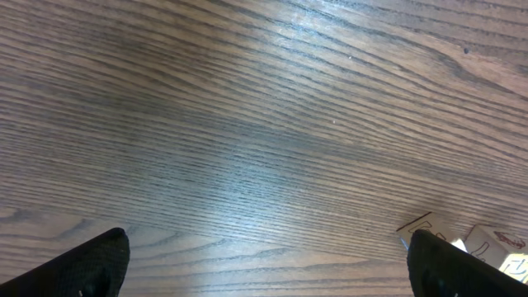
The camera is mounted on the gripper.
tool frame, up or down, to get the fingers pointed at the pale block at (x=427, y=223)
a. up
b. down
b.
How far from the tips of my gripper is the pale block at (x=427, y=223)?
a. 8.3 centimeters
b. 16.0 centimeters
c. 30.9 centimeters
b.
